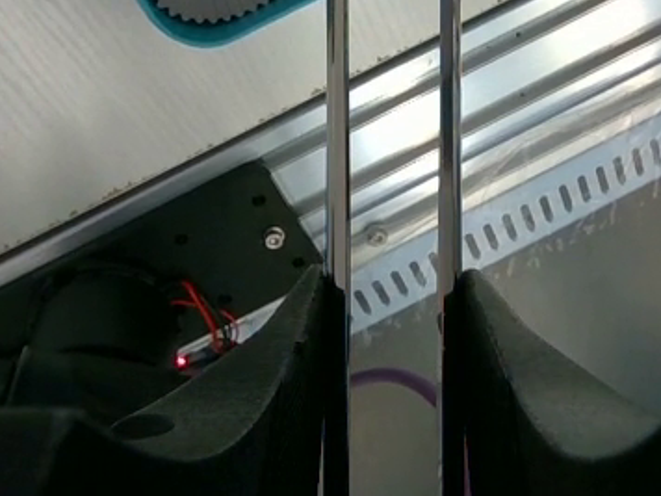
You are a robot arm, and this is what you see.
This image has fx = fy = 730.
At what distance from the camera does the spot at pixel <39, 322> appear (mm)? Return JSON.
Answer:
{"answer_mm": 328}
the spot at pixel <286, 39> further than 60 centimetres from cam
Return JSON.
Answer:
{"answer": false}
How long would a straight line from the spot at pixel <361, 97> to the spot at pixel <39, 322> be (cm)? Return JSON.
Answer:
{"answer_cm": 17.0}
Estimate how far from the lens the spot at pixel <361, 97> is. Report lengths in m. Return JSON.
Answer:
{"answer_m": 0.332}
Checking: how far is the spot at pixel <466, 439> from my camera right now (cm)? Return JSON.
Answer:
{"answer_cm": 11.5}
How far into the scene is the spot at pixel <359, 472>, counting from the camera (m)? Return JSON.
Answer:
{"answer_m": 0.463}
